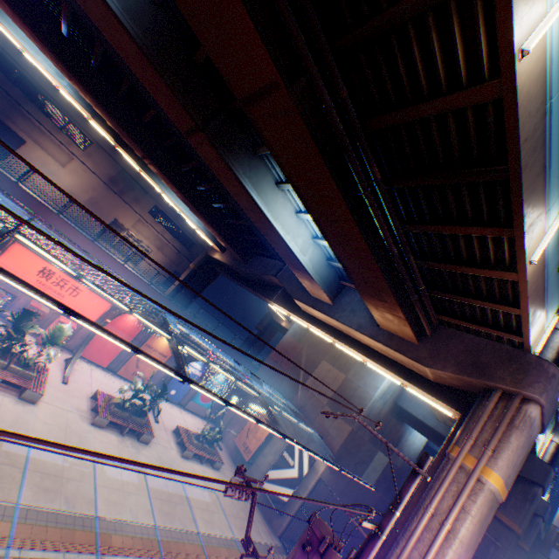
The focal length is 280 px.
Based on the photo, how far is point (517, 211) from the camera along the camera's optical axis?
6.38m

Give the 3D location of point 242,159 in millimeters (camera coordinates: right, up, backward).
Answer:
(-1528, 4945, -11508)

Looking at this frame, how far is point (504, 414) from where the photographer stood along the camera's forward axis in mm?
9578

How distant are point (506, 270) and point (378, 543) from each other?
7.69 meters

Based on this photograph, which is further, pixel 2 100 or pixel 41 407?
pixel 2 100

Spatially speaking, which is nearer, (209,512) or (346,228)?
(346,228)

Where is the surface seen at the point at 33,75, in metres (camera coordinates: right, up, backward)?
(-26.35, 21.86, -29.95)

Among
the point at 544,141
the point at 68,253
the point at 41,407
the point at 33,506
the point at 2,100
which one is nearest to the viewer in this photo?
the point at 544,141

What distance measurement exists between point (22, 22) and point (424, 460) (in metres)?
25.8

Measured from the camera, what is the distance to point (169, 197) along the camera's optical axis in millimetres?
25672

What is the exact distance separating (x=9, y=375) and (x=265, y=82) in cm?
1691

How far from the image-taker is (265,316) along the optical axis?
42.4 m

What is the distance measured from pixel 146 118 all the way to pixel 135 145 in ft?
7.28

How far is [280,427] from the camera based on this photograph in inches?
595

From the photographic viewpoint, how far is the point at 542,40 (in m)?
4.83

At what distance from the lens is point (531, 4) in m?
4.34

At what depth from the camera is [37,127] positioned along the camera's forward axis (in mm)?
31281

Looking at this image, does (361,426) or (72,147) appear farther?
(72,147)

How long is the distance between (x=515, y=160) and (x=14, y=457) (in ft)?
60.3

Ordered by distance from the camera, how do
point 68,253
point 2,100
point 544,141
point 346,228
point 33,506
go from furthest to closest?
point 2,100
point 68,253
point 33,506
point 346,228
point 544,141

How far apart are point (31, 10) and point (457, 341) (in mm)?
26543

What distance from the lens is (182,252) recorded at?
43.4m

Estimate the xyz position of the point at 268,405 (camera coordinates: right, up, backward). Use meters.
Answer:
(-0.64, -7.42, -16.42)
